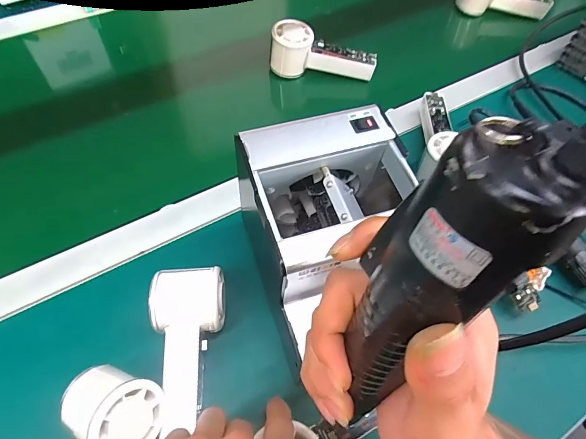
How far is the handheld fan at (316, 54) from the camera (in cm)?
54.6
